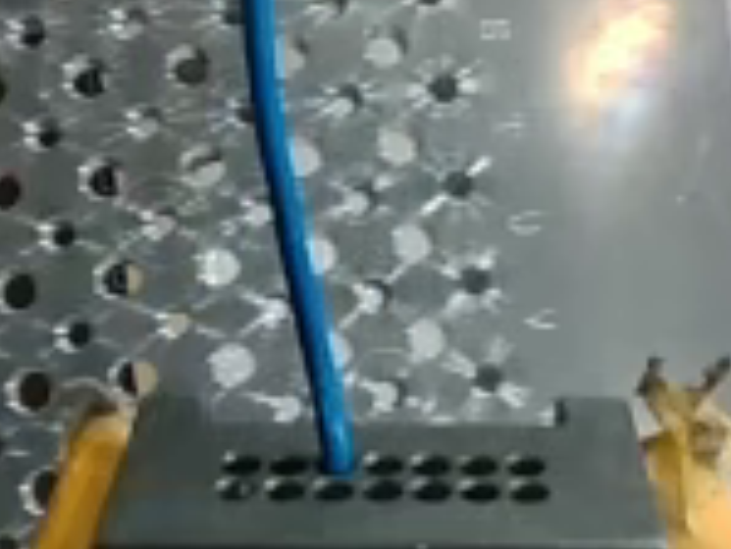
Tell me the distance from the camera to the surface at <159, 316>.
0.298 meters
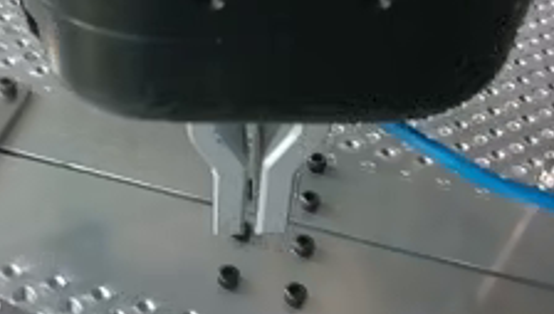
Tell me the distance from the camera to the surface at <124, 149>.
0.385 meters
